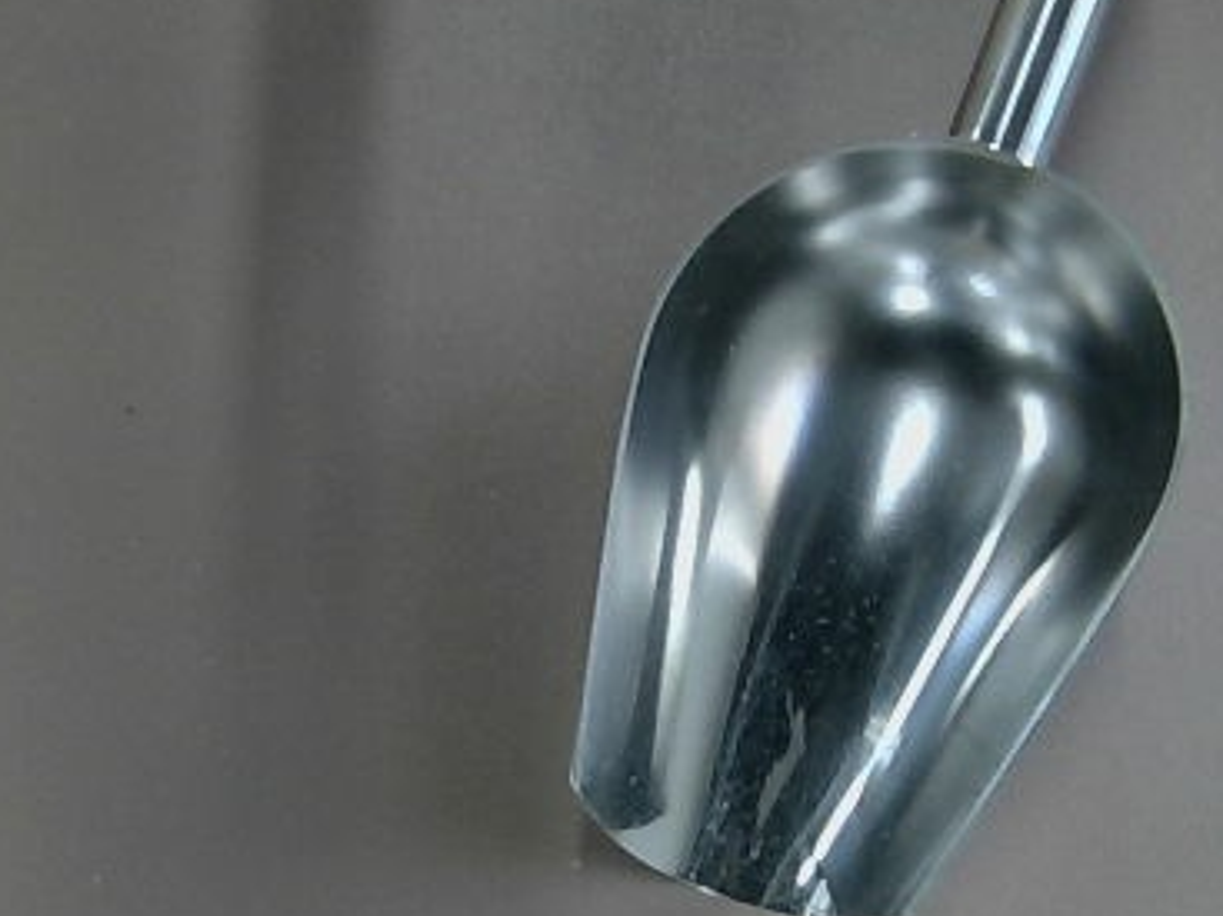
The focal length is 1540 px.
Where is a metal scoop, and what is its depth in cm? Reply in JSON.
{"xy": [904, 414], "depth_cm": 28.7}
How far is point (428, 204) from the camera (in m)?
0.32
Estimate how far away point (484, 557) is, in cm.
31.6
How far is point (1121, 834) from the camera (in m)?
0.31
